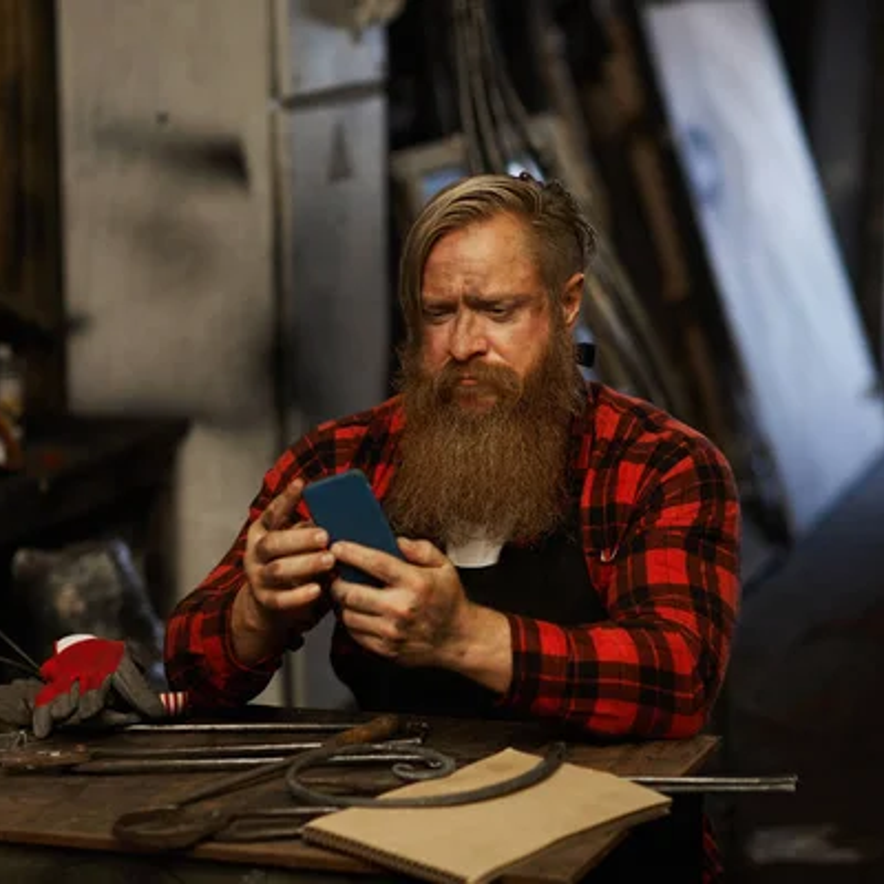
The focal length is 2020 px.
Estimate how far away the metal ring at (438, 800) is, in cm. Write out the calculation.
Opposite edges: (285, 772), (558, 769)
Real span across the line of sight ≈ 31.7 cm
Apparent span = √((558 − 285)² + (772 − 769)²) = 273 px
Distance = focal length × real span / apparent span = 2020 × 31.7 / 273 = 234.6 cm
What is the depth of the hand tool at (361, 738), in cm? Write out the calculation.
Opposite edges: (114, 839), (416, 722)
Real span across the line of sight ≈ 36.2 cm
Apparent span = √((416 − 114)² + (839 − 722)²) = 324 px
Distance = focal length × real span / apparent span = 2020 × 36.2 / 324 = 225.7 cm
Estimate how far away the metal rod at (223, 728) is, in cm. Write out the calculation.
Opposite edges: (122, 726), (353, 726)
Real span across the line of sight ≈ 30.5 cm
Apparent span = 353 − 122 = 231 px
Distance = focal length × real span / apparent span = 2020 × 30.5 / 231 = 266.7 cm
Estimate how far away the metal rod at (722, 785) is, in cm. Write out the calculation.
Opposite edges: (640, 785), (798, 783)
Real span across the line of sight ≈ 19.0 cm
Apparent span = √((798 − 640)² + (785 − 783)²) = 158 px
Distance = focal length × real span / apparent span = 2020 × 19.0 / 158 = 242.9 cm
